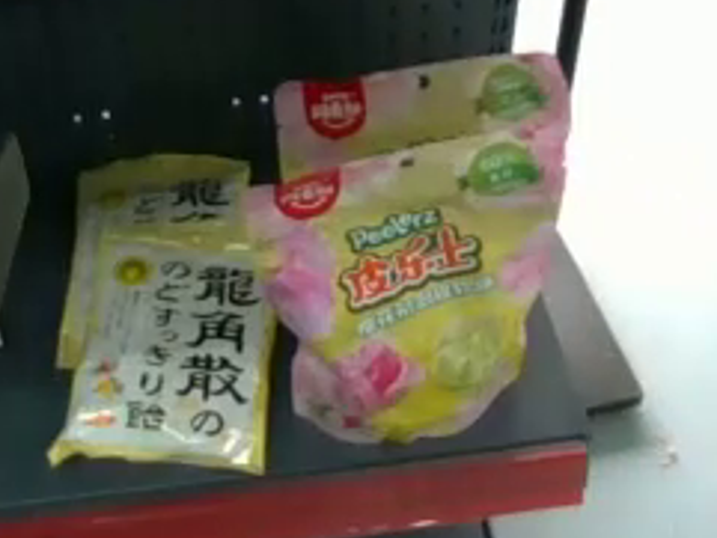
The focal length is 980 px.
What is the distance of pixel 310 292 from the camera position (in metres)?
0.54

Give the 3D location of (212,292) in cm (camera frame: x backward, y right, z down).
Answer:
(-67.7, -10.1, 1.6)

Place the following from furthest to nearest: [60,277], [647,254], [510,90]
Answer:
[647,254]
[60,277]
[510,90]

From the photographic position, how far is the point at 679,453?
119.9 cm

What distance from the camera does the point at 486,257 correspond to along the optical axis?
557 mm

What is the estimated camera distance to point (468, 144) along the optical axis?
0.50 metres

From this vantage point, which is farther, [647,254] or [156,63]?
[647,254]

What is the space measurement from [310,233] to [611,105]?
118.5 cm

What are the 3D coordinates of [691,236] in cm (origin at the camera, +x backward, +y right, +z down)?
(-142.0, 47.1, -4.8)

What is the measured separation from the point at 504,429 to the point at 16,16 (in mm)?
449

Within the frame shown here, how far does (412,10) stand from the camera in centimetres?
73.9

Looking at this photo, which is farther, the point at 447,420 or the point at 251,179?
the point at 251,179

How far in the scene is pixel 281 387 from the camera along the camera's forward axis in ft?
2.12

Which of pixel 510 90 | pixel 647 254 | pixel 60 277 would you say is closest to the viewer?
pixel 510 90

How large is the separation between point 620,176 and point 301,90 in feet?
3.41

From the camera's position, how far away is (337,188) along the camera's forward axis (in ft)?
1.67

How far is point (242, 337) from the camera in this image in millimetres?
656

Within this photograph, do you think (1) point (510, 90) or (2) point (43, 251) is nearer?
(1) point (510, 90)

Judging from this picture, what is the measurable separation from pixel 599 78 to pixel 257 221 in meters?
1.25

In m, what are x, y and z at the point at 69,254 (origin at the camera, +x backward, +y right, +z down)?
(-0.725, -0.215, -0.011)

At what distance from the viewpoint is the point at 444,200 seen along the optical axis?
52.7cm

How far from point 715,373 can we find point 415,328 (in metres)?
0.83

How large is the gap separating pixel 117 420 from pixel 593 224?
974 mm
